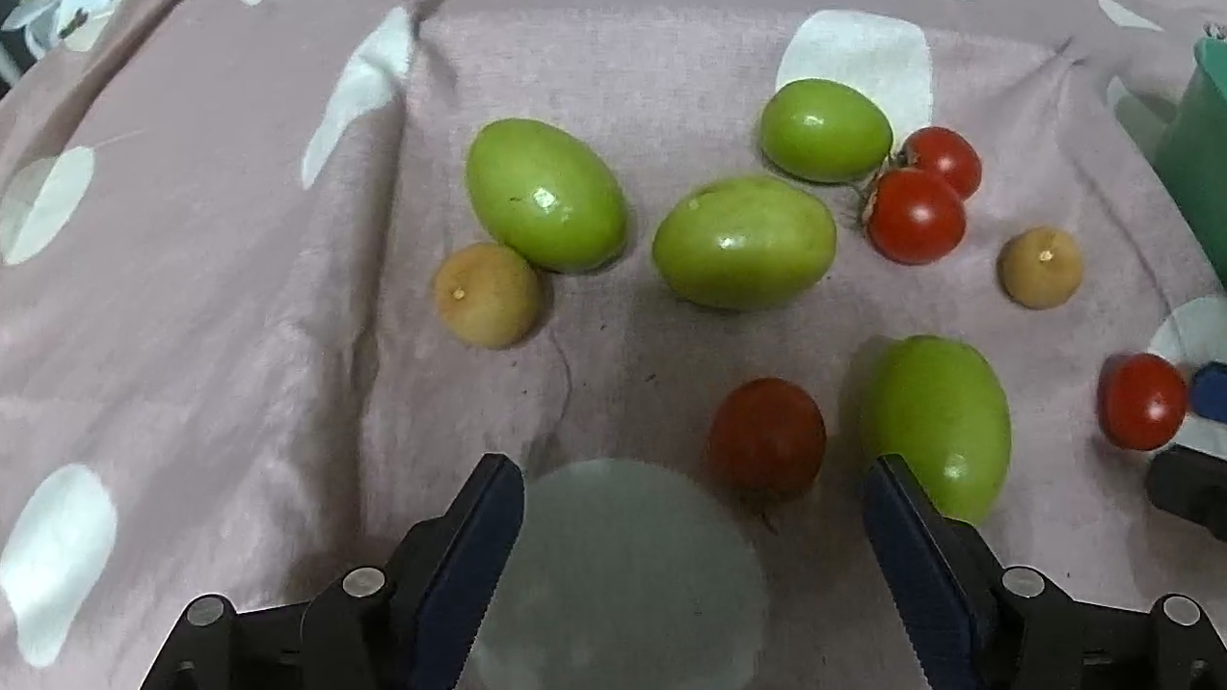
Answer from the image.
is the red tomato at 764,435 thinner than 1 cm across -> no
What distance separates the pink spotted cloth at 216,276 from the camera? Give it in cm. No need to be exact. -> Approximately 15 cm.
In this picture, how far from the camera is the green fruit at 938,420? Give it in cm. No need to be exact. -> 12 cm.
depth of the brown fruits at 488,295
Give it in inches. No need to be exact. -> I'd say 5 in.
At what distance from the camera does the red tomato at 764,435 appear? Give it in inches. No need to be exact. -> Maybe 5 in.
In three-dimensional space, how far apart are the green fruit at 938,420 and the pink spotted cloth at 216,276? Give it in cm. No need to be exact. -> Roughly 21 cm.
